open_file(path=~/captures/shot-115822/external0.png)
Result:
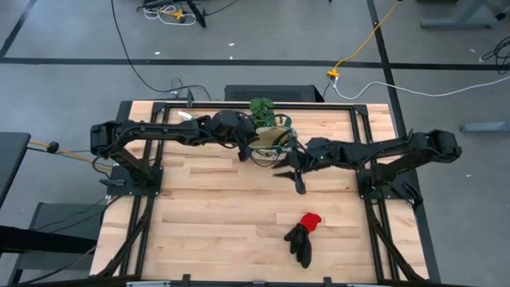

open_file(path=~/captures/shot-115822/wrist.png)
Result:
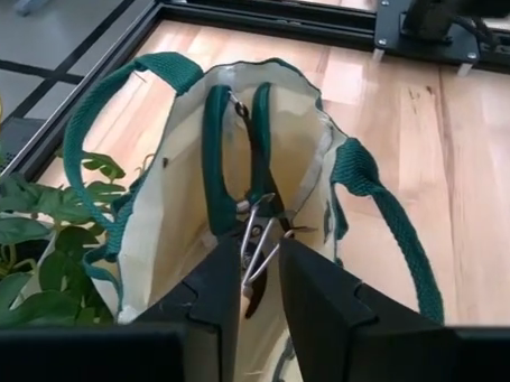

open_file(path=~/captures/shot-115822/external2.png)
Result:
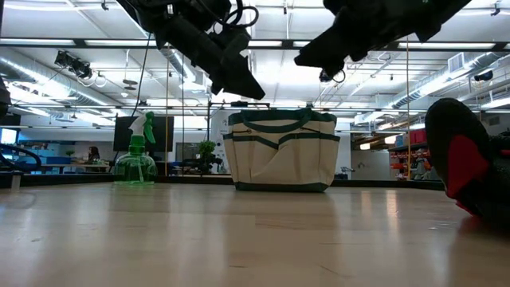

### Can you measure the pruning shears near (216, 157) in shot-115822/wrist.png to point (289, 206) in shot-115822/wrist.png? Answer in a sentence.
They're about 6.2cm apart.

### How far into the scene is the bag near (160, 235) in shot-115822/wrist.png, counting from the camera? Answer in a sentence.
I'd estimate 16.5cm.

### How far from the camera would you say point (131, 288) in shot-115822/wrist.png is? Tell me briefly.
14.0cm, roughly.

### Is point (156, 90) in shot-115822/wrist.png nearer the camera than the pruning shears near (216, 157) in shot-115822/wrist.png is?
no

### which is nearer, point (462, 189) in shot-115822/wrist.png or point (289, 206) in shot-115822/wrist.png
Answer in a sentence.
The nearer one is point (289, 206) in shot-115822/wrist.png.

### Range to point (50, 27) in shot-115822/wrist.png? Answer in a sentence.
The camera is 204.1cm from point (50, 27) in shot-115822/wrist.png.

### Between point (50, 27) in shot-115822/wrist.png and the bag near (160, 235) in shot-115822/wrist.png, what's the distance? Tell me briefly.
241.2cm

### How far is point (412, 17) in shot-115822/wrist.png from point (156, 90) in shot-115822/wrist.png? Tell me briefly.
Close to 33.9cm.

